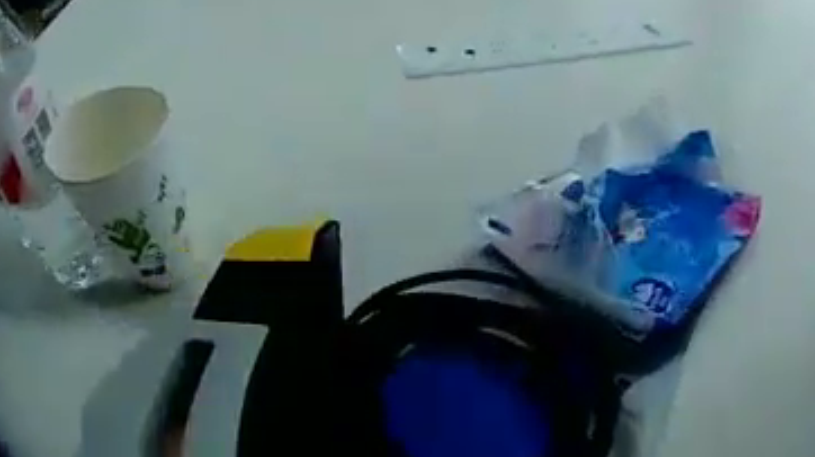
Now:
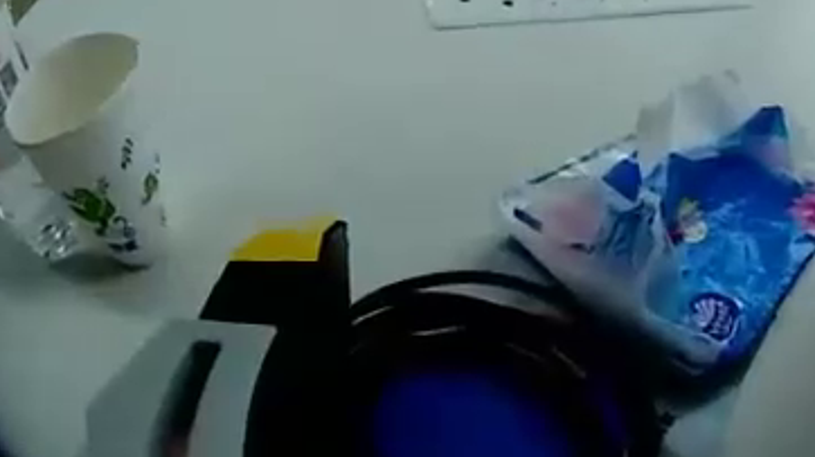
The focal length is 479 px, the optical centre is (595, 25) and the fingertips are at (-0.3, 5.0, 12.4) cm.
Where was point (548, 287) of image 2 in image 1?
[518, 279]
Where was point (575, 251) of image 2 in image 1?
[538, 249]
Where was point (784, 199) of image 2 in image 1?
[716, 207]
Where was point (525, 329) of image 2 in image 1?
[504, 317]
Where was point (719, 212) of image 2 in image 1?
[656, 219]
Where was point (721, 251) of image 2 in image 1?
[658, 248]
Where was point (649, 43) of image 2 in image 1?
[598, 82]
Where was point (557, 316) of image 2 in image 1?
[531, 305]
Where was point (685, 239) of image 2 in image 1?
[626, 239]
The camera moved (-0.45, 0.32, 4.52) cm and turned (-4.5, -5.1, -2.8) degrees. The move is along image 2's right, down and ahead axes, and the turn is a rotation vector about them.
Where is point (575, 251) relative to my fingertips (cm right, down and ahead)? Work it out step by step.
Same point in image 1: (538, 249)
Lens distortion: too large to triangulate
Depth by eye ≈ 13.7 cm
Right of the camera ≈ -0.6 cm
Down from the camera ≈ 7.0 cm
Offset = (right, down, depth) - fingertips = (-0.6, 7.0, 13.7) - (-0.3, 5.0, 12.4) = (-0.3, 2.0, 1.3) cm
Would closing now pinch that exact spot? no
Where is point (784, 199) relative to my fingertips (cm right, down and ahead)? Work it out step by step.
Same point in image 1: (716, 207)
Lens distortion: too large to triangulate
Depth by eye ≈ 19.7 cm
Right of the camera ≈ 8.7 cm
Down from the camera ≈ 8.0 cm
Offset = (right, down, depth) - fingertips = (8.7, 8.0, 19.7) - (-0.3, 5.0, 12.4) = (9.0, 3.0, 7.3) cm
Would closing now pinch that exact spot? no
